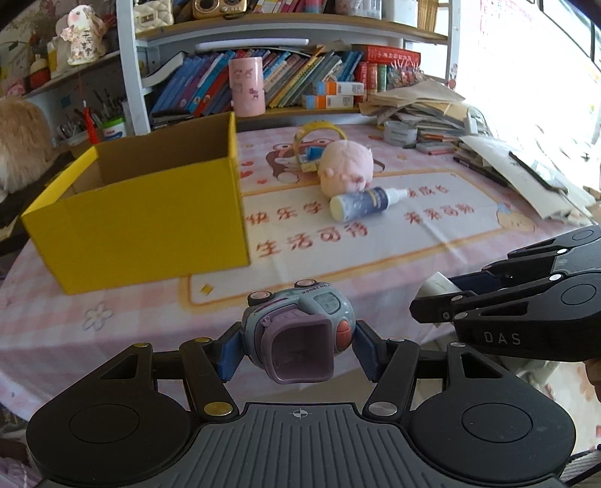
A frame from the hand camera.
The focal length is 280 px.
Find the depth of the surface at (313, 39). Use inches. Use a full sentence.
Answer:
From the lens, the surface at (313, 39) is about 27 in away.
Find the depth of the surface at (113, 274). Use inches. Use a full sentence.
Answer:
From the lens, the surface at (113, 274) is about 10 in away.
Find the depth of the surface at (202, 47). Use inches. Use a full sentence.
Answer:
From the lens, the surface at (202, 47) is about 21 in away.
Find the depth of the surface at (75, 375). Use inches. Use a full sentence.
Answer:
From the lens, the surface at (75, 375) is about 9 in away.
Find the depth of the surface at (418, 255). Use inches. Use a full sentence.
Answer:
From the lens, the surface at (418, 255) is about 12 in away.
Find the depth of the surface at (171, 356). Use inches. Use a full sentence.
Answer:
From the lens, the surface at (171, 356) is about 4 in away.
